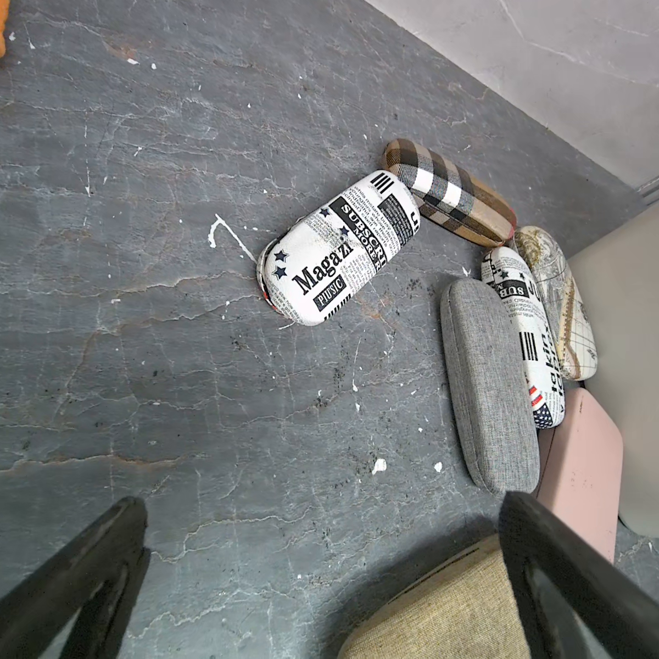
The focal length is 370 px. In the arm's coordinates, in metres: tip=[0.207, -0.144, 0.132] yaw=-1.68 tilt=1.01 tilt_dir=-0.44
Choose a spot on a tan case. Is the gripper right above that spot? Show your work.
Tan case: at (443, 616)
Where the gripper would land: (217, 516)
Error right in the picture ≈ 0.121 m
Error up in the picture ≈ -0.046 m
Picture right, in the arm's axes = (cos(yaw), sin(yaw)) = (cos(-1.68), sin(-1.68)) = (-0.109, -0.994)
Picture up, in the arm's axes = (-sin(yaw), cos(yaw)) = (0.994, -0.109)
Move = error right × picture right + error up × picture up = 0.121 × (-0.109, -0.994) + (-0.046) × (0.994, -0.109) = (-0.059, -0.115) m
Target = tip + move = (0.207, -0.144) + (-0.059, -0.115) = (0.148, -0.259) m
Distance to move = √((-0.059)² + (-0.115)²) = 0.129 m
Lined up (within 0.02 m)? 0.129 ≥ 0.02, so no
